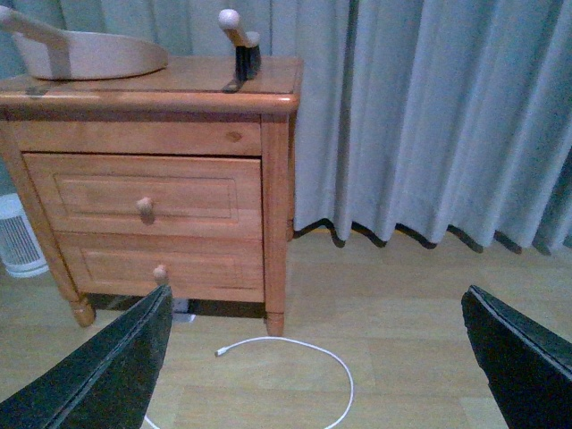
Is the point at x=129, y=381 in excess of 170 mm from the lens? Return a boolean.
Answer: false
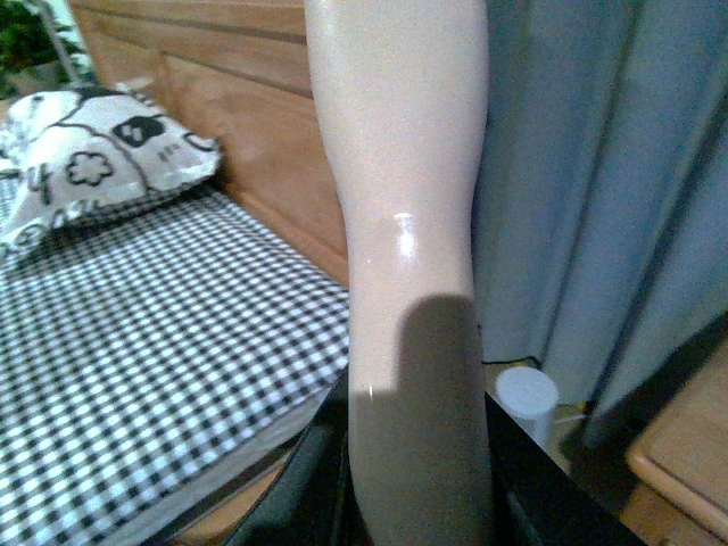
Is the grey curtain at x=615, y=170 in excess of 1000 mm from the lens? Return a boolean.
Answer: false
